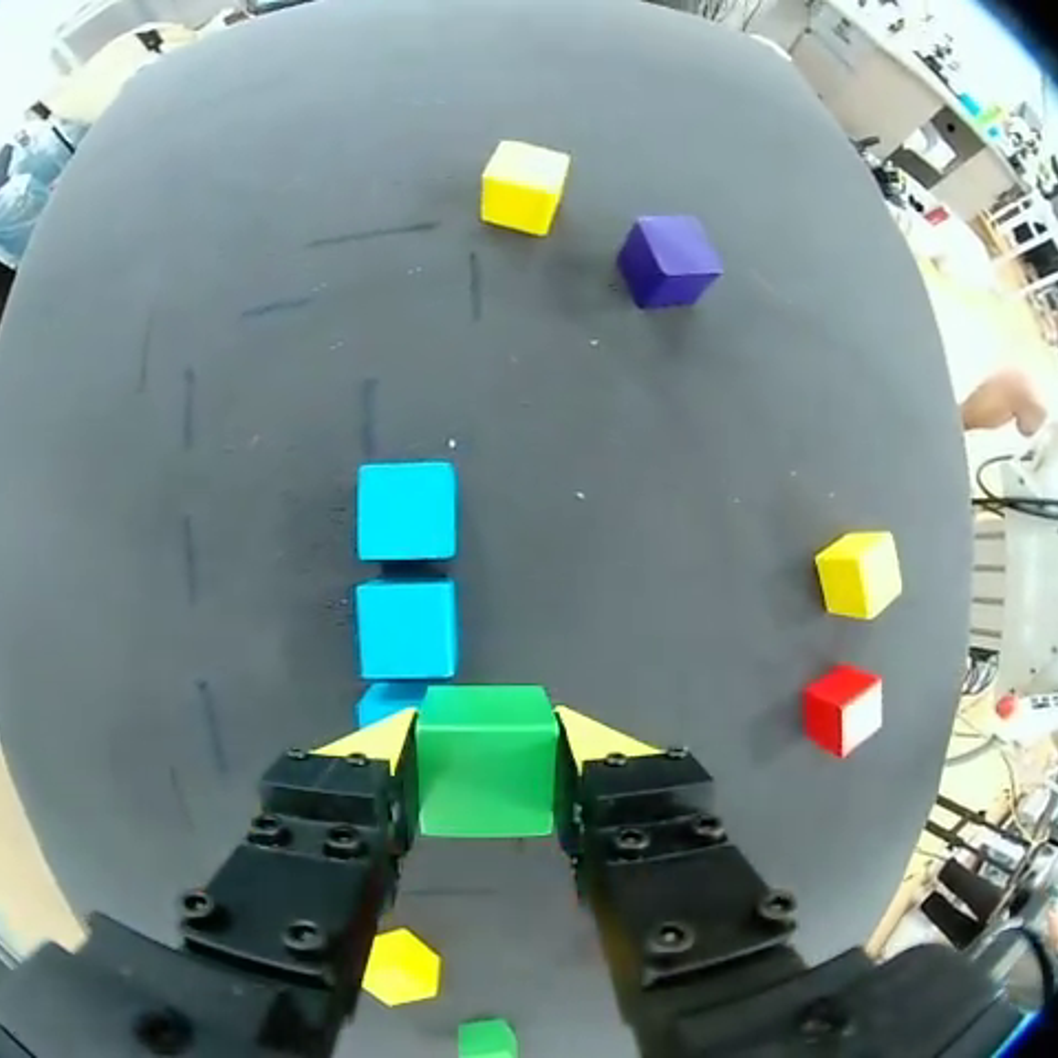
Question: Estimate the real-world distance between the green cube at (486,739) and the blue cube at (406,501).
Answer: about 7.7 centimetres

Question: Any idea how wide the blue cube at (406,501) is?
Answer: about 3.1 centimetres

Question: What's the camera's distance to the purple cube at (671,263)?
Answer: about 14.7 centimetres

